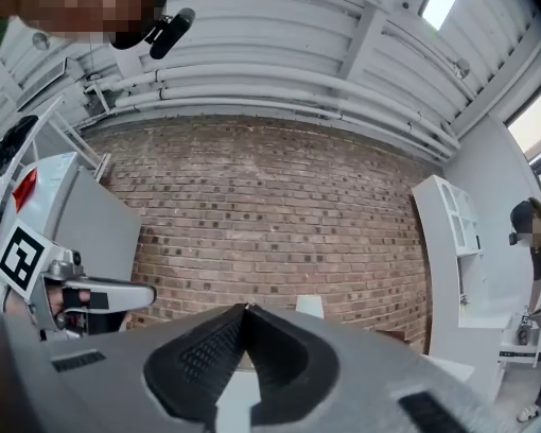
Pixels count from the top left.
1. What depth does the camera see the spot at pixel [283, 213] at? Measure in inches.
About 39.2 inches.
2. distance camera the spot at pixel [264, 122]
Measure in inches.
About 51.3 inches.
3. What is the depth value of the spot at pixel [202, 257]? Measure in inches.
About 31.9 inches.
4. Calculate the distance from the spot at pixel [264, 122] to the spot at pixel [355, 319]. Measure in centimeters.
About 161.7 centimeters.
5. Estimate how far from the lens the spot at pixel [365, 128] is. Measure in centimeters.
About 144.6 centimeters.
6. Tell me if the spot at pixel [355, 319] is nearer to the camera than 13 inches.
No.
